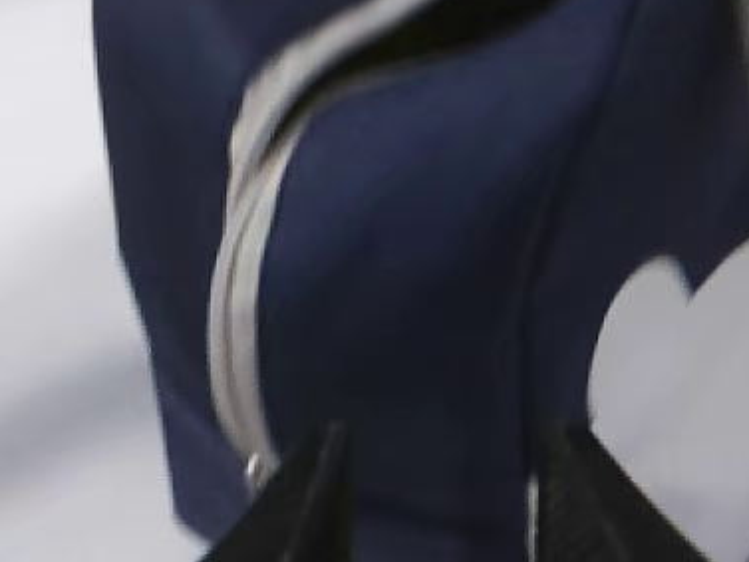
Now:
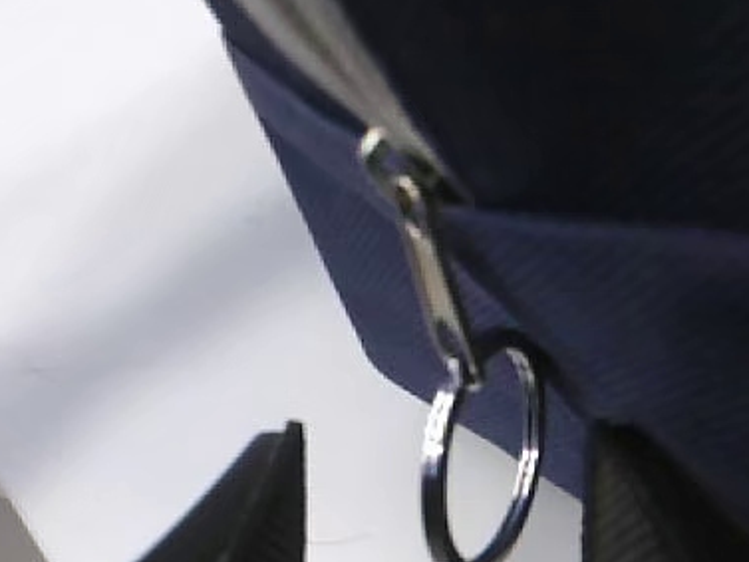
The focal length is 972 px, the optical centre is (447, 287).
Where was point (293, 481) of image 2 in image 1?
on the gripper
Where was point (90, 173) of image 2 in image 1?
out of view
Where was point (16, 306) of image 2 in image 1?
out of view
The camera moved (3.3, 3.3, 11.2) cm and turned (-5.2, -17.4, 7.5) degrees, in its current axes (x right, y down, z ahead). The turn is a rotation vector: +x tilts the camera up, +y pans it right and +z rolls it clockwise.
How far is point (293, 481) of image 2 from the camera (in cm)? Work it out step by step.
Match in image 1: it moves with the camera, so can't triangulate
Estimated depth ≈ 10.8 cm
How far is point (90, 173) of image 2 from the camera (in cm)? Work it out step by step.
Match in image 1: out of view, so can't triangulate
Estimated depth ≈ 33.8 cm
